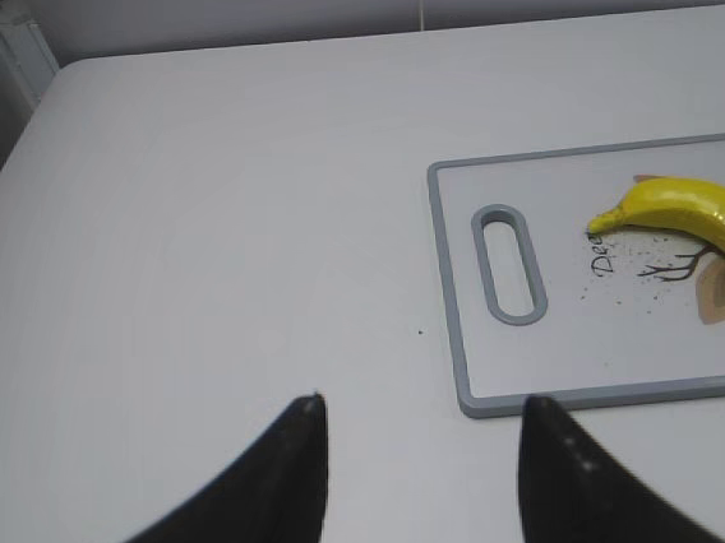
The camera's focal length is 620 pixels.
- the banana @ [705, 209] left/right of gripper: right
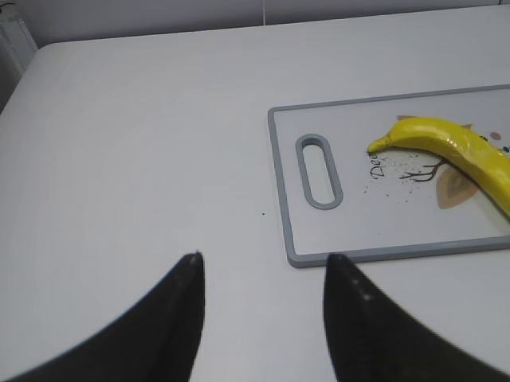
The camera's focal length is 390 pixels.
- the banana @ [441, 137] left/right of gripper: right
